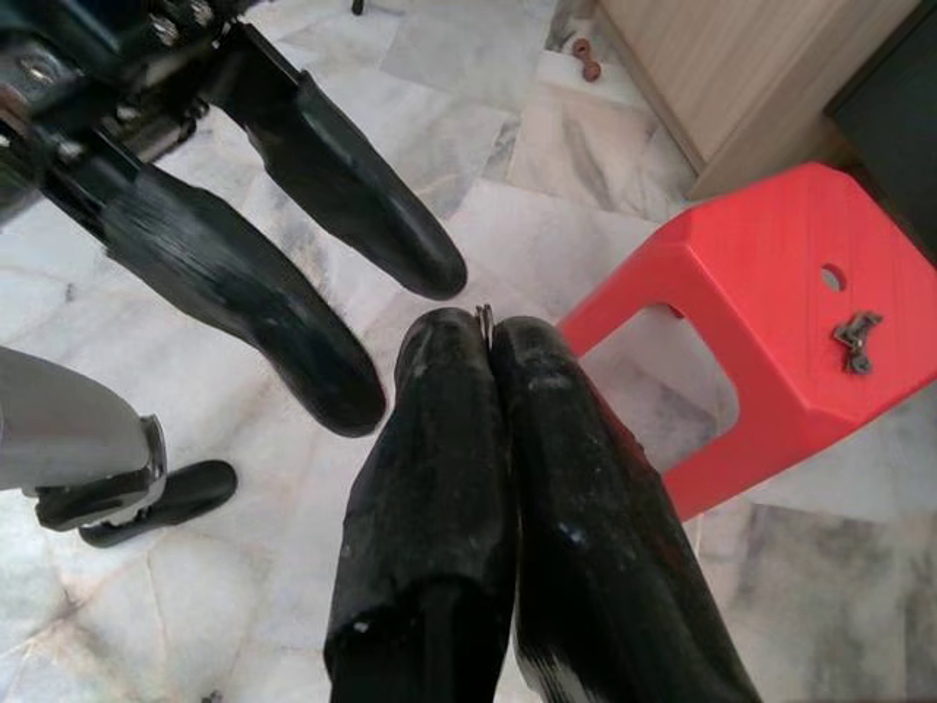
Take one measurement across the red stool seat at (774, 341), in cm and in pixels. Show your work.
Actual span: about 26.5 cm
Edges: (689, 209), (837, 439)
Span in pixels = sqrt((837 - 689)^2 + (439 - 209)^2) = 274 px
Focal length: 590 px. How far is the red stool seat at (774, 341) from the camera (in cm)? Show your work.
Distance = focal length * actual span / span in pixels = 590 * 26.5 / 274 = 57.1 cm
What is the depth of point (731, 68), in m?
1.039
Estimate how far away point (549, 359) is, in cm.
7.7
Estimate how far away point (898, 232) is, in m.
0.651
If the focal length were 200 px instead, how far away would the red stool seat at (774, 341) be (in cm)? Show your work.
Distance = focal length * actual span / span in pixels = 200 * 26.5 / 274 = 19.3 cm
